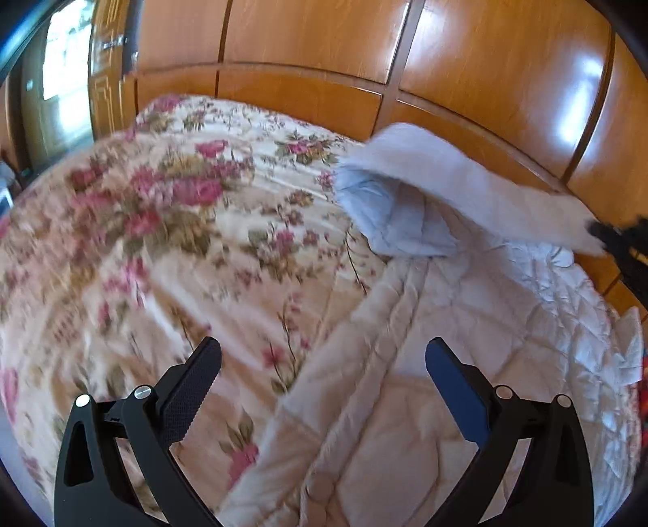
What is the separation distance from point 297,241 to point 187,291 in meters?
0.114

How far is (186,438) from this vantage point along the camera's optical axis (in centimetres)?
10.8

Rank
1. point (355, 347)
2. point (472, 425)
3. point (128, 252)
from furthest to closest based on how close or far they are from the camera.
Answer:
point (128, 252)
point (355, 347)
point (472, 425)

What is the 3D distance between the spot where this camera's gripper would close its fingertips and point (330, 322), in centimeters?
5.9

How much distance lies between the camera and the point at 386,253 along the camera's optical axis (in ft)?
0.770

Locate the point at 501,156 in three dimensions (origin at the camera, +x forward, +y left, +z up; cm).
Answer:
(33.9, -32.9, 21.0)

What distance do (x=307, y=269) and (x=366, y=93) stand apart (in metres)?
0.362

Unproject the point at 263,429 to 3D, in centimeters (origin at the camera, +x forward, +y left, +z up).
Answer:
(12.6, 3.7, -9.6)

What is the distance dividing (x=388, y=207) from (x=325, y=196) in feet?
0.333

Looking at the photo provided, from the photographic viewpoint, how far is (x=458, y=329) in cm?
17.0

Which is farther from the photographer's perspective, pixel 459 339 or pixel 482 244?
pixel 482 244

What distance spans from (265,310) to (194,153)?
296 millimetres

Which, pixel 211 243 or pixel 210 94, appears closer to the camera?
pixel 211 243

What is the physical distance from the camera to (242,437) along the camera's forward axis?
0.393 feet

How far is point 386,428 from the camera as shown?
4.30 inches

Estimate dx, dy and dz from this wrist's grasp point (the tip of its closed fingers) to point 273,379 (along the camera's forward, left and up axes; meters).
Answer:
(0.020, 0.032, -0.036)

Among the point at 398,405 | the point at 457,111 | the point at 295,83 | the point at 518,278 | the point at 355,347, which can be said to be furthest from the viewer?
the point at 295,83

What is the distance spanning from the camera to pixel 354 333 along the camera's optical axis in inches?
6.42

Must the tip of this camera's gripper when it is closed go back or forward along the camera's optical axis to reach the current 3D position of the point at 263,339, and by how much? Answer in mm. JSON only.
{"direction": "forward", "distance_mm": 37}

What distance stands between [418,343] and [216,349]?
12.3cm

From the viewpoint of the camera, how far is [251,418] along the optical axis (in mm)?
129

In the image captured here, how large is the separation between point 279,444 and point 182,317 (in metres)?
0.112

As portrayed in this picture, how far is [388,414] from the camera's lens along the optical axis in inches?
4.57

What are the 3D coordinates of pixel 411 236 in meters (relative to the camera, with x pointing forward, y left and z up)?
(0.228, -0.084, 0.033)

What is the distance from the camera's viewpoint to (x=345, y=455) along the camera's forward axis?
0.097 meters

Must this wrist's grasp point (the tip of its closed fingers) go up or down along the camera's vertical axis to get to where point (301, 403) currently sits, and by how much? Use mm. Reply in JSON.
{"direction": "down", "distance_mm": 37}

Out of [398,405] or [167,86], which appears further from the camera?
[167,86]
